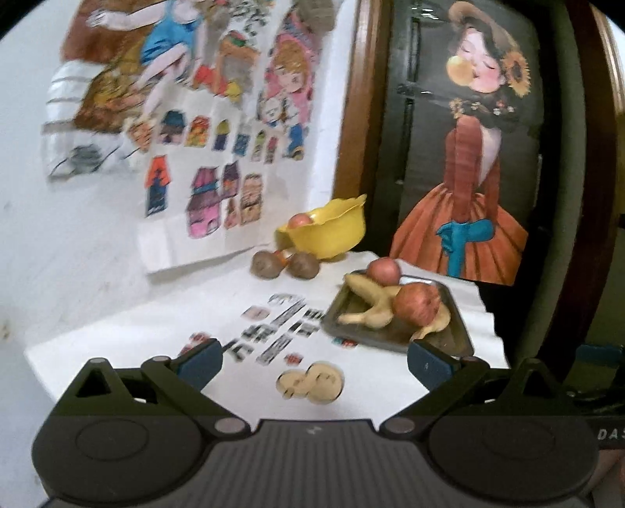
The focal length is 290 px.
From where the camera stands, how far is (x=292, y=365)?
285 mm

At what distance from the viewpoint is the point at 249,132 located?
478mm

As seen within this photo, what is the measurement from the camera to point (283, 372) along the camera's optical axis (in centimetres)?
27.1

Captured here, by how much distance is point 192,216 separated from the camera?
1.332ft

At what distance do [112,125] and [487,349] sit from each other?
561 millimetres

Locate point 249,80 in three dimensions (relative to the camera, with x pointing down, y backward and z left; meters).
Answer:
(-0.342, -0.428, 0.117)

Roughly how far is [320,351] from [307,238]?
341 mm

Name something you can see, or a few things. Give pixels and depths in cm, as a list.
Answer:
- bananas [378, 315]: 37.6 cm
- yellow bowl [326, 233]: 60.0 cm
- grey metal tray [454, 326]: 39.2 cm

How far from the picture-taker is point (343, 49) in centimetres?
67.8

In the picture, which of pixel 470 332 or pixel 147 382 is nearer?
pixel 147 382

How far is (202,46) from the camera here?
0.302 metres

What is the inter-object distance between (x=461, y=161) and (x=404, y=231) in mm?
348

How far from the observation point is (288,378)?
262 millimetres

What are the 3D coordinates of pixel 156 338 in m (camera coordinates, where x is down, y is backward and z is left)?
(0.073, -0.276, 0.173)

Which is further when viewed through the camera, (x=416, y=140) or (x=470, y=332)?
(x=416, y=140)

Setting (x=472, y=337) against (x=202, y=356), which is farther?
(x=472, y=337)

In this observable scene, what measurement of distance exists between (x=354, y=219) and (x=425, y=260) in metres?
0.541

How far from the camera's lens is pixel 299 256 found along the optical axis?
53.1cm
